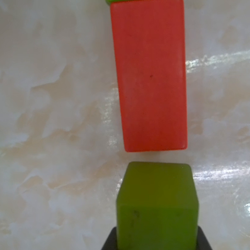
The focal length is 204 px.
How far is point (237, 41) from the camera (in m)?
0.108
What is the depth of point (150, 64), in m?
0.087
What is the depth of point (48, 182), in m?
0.135
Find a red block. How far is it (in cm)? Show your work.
Position in the image: (151, 74)
Edges: (118, 77), (185, 72)
Size in pixels = √((185 - 118)² + (77 - 72)²) = 67 px
Actual size ≈ 2.9 cm
Depth = focal length × actual size / size in pixels = 204 × 2.9 / 67 = 8.8 cm
